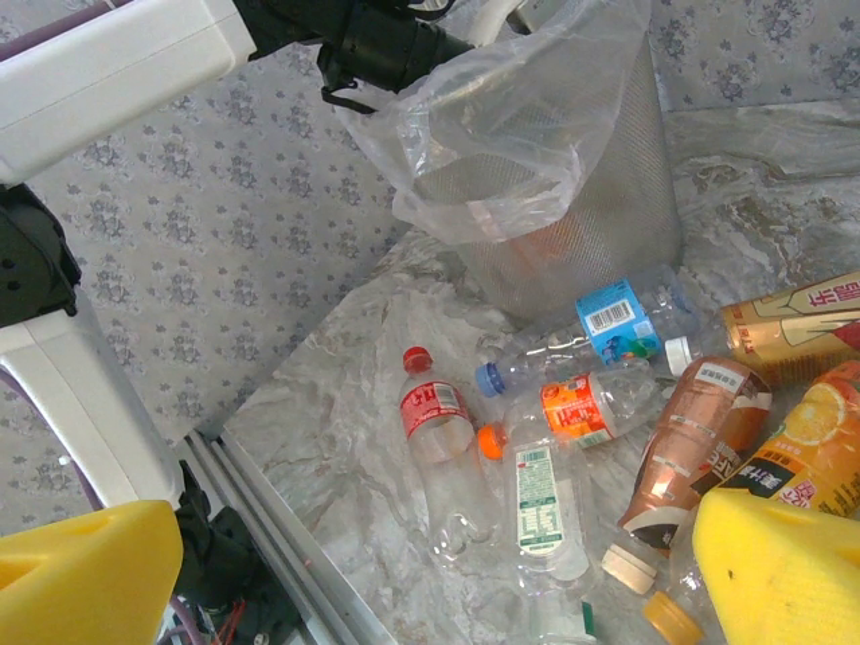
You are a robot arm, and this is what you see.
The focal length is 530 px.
- Which would be the incorrect pick if the instruction was 'take the one on the left in this view', the tall orange juice bottle near (804, 466) or the white cap near (622, 565)?
= the tall orange juice bottle
- The tall orange juice bottle near (804, 466) sits toward which compass direction, east or west, if this photo was taken with the camera level and looking north?
= east
- For someone standing behind the camera and looking the same way, is the white cap near (622, 565) to their left or right?
= right
- Taking the top-left corner as the origin, which would have the minimum y pixel coordinate, the white cap near (622, 565) or the tall orange juice bottle near (804, 466)?
= the tall orange juice bottle
